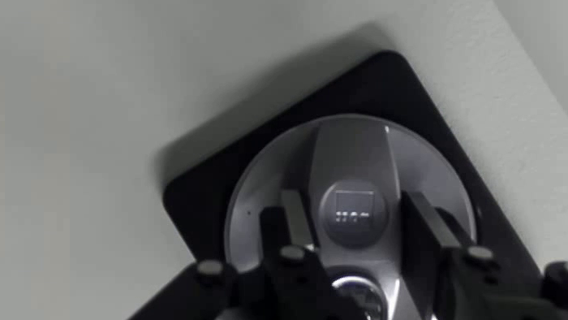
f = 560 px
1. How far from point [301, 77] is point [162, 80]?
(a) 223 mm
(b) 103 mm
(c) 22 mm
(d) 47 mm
(d)
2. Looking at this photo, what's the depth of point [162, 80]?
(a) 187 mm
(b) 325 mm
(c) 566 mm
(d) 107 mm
(a)
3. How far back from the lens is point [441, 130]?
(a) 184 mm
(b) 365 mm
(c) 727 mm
(a)
